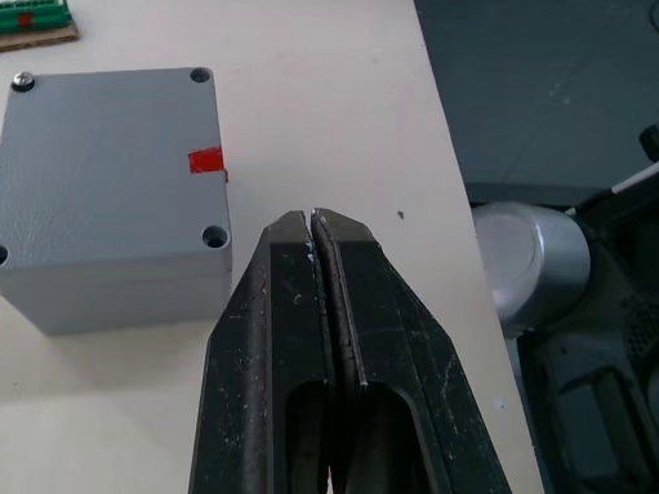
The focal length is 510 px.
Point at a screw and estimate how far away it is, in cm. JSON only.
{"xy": [23, 80], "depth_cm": 17.6}
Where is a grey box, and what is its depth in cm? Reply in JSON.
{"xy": [107, 232], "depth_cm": 14.8}
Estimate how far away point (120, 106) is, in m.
0.175
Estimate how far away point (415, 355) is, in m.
0.063
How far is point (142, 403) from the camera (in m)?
0.174
